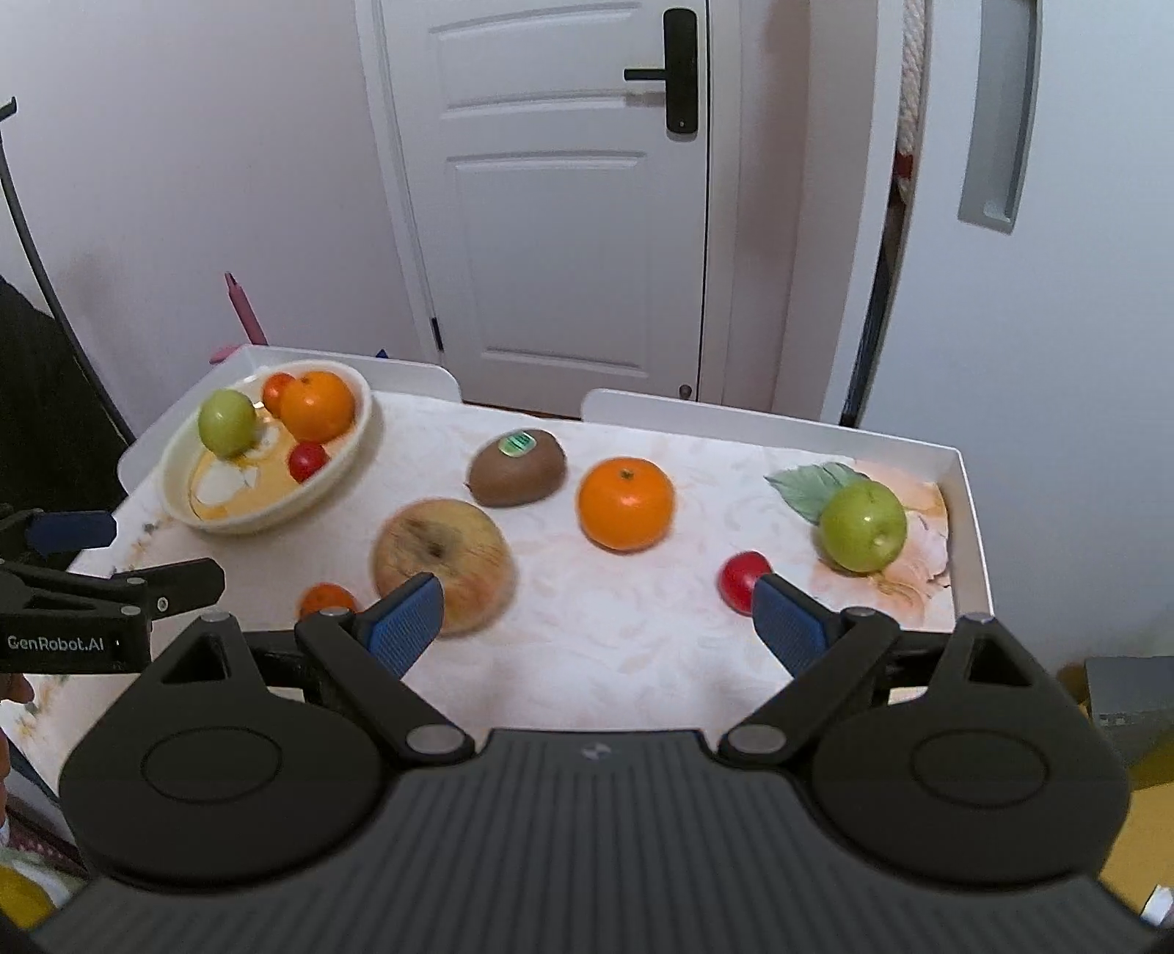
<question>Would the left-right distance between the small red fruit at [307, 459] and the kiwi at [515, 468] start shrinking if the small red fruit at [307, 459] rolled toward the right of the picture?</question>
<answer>Yes</answer>
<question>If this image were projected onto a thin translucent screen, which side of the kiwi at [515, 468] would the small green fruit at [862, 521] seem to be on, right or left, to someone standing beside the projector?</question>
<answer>Right</answer>
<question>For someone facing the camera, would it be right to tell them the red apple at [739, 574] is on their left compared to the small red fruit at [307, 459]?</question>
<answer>Yes</answer>
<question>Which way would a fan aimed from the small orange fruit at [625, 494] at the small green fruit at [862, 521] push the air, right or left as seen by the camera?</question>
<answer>Right</answer>
